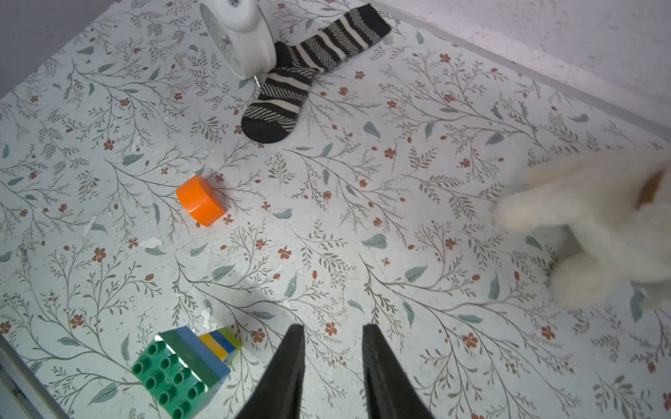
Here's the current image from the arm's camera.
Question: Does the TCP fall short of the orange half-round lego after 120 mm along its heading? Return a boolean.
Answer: true

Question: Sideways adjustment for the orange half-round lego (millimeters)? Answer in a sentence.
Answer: Centering the tool tip on the orange half-round lego calls for a sideways translation of 173 mm left.

